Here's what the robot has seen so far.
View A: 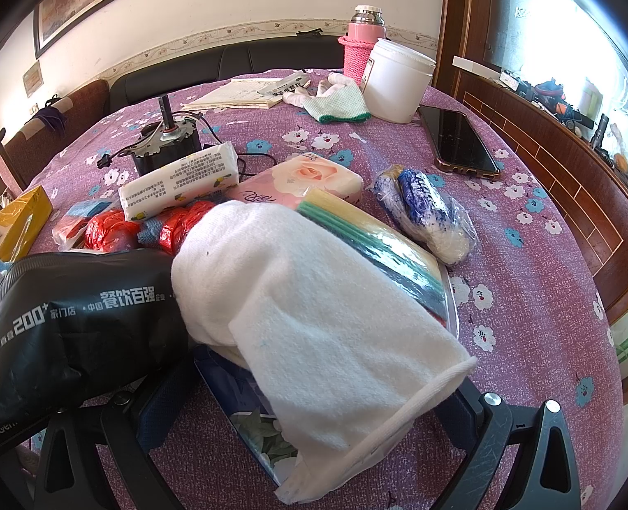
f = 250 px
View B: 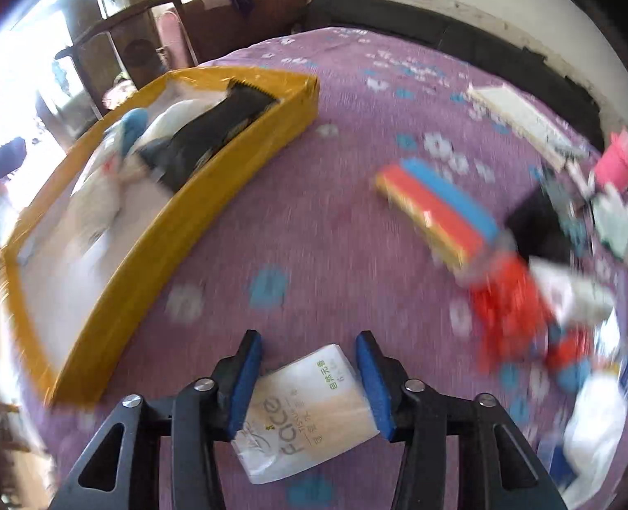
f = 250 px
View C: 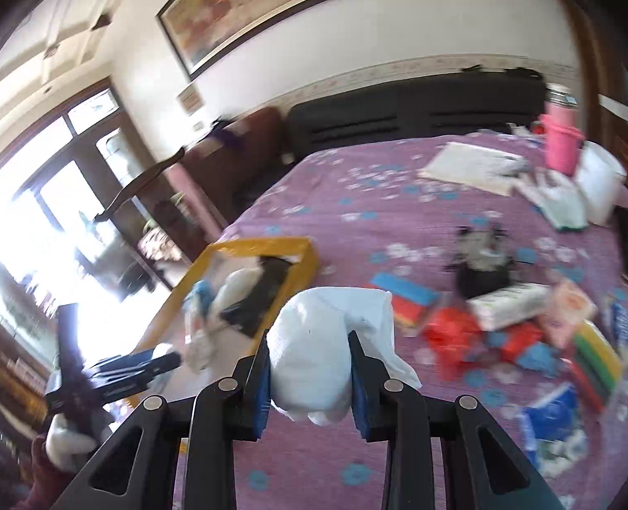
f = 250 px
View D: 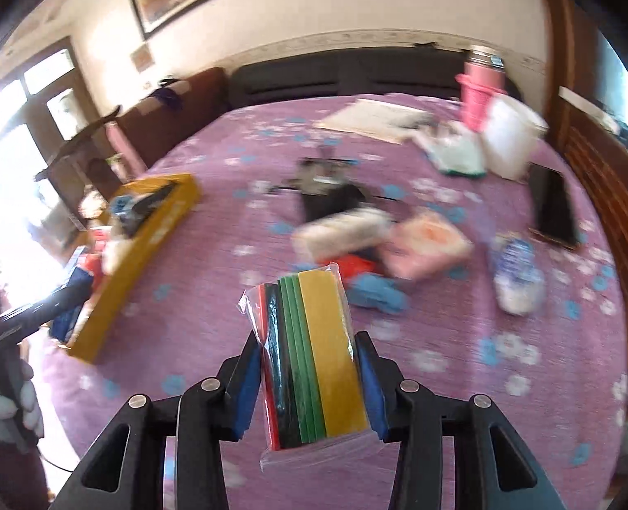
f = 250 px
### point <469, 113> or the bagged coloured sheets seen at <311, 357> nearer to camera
the bagged coloured sheets seen at <311, 357>

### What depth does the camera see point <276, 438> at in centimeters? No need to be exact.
8 cm

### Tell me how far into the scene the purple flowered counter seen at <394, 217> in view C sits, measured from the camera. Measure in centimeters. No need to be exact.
39 cm

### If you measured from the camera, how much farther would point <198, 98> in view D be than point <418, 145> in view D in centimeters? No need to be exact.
100 cm

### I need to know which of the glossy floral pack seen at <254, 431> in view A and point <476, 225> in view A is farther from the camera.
point <476, 225> in view A

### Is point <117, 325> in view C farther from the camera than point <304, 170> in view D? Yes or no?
yes

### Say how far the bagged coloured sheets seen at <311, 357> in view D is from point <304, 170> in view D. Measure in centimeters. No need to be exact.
20 cm

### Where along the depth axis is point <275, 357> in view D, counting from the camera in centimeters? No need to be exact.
10 cm

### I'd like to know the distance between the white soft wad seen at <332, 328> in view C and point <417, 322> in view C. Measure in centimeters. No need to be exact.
15 cm

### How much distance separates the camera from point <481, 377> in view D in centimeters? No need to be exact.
14 cm

